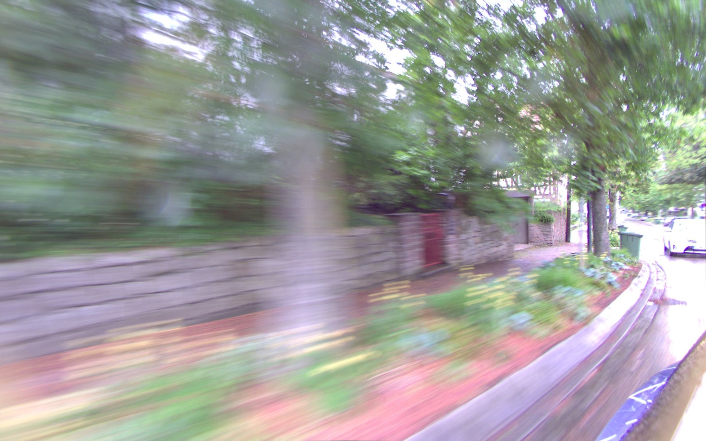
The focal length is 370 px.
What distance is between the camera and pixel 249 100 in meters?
1.87

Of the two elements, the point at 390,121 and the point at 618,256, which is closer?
the point at 390,121

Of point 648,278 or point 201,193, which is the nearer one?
point 201,193

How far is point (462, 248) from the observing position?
1031cm

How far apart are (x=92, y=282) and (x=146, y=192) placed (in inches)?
93.7

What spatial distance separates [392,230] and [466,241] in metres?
3.44

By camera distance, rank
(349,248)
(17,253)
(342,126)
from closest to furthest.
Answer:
(342,126) → (17,253) → (349,248)

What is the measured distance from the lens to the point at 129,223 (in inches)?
196

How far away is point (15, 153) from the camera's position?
66.4 inches

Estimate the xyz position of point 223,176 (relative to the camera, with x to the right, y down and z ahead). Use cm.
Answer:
(-63, -19, 184)

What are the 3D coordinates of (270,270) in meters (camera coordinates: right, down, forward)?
(-1.25, 0.85, 5.89)

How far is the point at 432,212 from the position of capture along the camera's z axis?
10.9m

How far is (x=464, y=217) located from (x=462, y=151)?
6.12ft

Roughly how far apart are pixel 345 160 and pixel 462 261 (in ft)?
16.8

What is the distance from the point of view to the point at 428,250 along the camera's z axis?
9.40m

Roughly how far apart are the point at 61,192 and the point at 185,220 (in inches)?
129

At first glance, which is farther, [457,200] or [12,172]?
[457,200]

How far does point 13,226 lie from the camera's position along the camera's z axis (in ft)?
12.3

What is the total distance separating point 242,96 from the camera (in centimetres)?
164

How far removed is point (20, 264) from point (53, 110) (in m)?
2.94

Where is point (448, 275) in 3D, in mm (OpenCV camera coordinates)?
(2479, 1403, 9065)

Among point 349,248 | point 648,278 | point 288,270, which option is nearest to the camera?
point 288,270

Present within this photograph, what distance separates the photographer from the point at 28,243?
387cm
